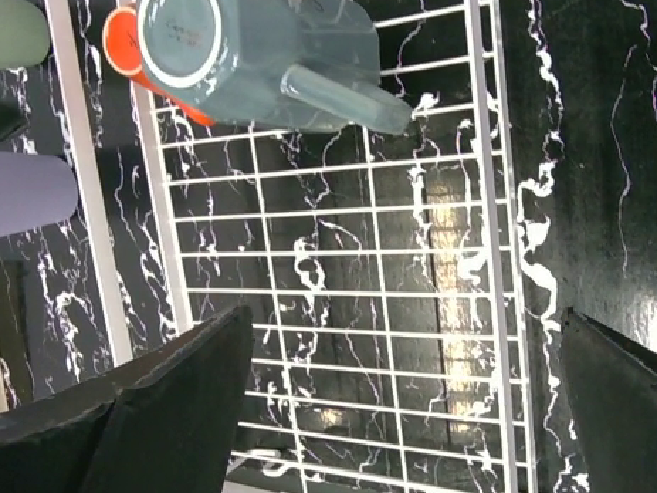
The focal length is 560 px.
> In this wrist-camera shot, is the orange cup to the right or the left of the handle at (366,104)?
Left.
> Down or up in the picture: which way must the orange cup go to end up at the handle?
Down.
